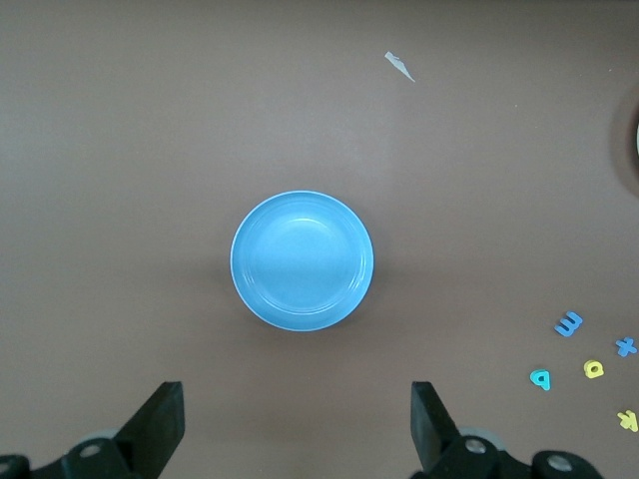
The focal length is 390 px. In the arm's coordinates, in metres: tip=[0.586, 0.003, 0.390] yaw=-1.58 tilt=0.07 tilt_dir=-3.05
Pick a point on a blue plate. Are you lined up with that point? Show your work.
Blue plate: at (302, 261)
Where the gripper would land: (313, 246)
Offset right in the picture ≈ -0.017 m
Offset up in the picture ≈ -0.022 m
Picture right, in the arm's axes = (cos(yaw), sin(yaw)) = (cos(-1.58), sin(-1.58)) = (-0.009, -1.000)
Picture up, in the arm's axes = (-sin(yaw), cos(yaw)) = (1.000, -0.009)
Move = offset right * picture right + offset up * picture up = -0.017 * (-0.009, -1.000) + (-0.022) * (1.000, -0.009) = (-0.022, 0.017) m
New position = tip + move = (0.586, 0.003) + (-0.022, 0.017) = (0.564, 0.020) m
Distance to move = sqrt((-0.022)^2 + 0.017^2) = 0.028 m
Lined up (within 0.02 m)? 0.028 >= 0.02, so no
